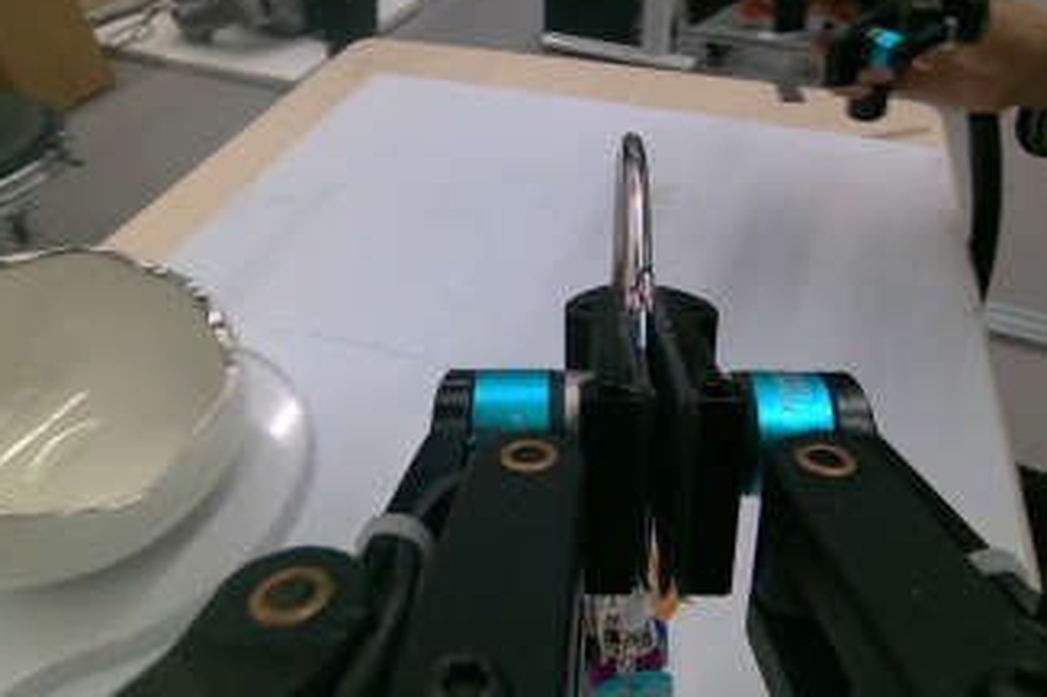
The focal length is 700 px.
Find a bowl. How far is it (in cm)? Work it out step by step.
Pixel: (65, 415)
Edge pixels: (65, 252), (65, 579)
Span in the image = 579 − 252 = 327 px
Physical span ≈ 13.3 cm
Distance = focal length × physical span / span in the image = 700 × 13.3 / 327 = 28.5 cm
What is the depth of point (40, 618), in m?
0.270
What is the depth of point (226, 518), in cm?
30.2
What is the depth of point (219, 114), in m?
1.958
